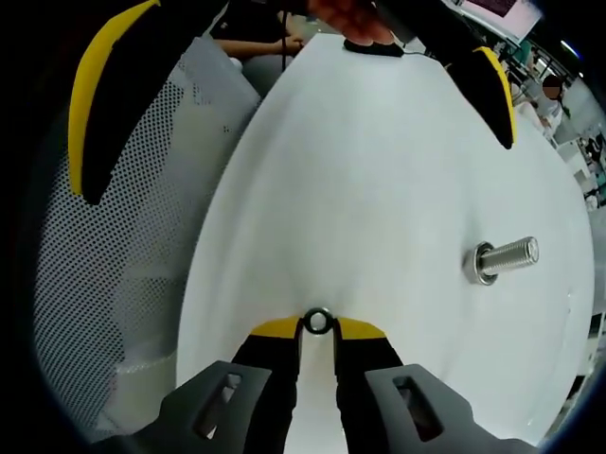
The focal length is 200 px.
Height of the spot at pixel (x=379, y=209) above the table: 0 mm.
